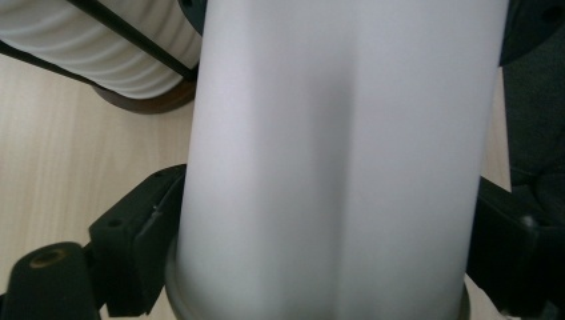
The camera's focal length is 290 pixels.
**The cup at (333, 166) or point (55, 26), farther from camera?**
point (55, 26)

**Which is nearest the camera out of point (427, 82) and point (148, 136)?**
point (427, 82)

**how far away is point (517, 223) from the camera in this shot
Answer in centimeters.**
5.9 centimetres

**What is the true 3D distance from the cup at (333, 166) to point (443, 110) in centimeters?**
2.3 centimetres

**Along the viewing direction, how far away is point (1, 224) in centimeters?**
20.8 centimetres

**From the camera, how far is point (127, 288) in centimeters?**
6.5 centimetres

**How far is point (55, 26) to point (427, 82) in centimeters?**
13.6 centimetres

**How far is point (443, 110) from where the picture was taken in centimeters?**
5.4 centimetres

